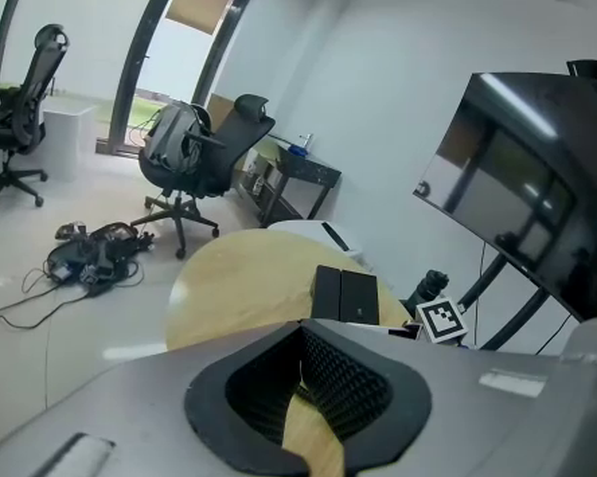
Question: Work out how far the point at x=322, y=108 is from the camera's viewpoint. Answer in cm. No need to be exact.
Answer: 149 cm

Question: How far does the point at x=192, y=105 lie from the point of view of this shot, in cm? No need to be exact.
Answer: 89 cm

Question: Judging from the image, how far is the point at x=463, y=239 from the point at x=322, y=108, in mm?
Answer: 1425 mm

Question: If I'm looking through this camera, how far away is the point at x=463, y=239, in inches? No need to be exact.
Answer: 34 in

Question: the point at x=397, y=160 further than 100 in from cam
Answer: no

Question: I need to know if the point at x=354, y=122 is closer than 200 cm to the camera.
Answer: yes

